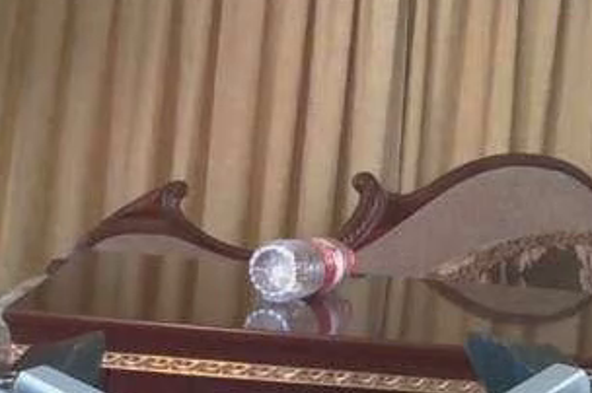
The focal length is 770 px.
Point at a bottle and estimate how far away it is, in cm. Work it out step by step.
Location: (291, 271)
Edge pixels: (300, 241), (303, 297)
Span in pixels = sqrt((303 - 300)^2 + (297 - 241)^2) = 56 px
Physical span ≈ 5.7 cm
Distance from the camera = focal length * physical span / span in pixels = 770 * 5.7 / 56 = 78.4 cm
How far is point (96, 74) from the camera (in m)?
2.756
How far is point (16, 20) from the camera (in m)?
2.727
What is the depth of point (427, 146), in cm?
286.9
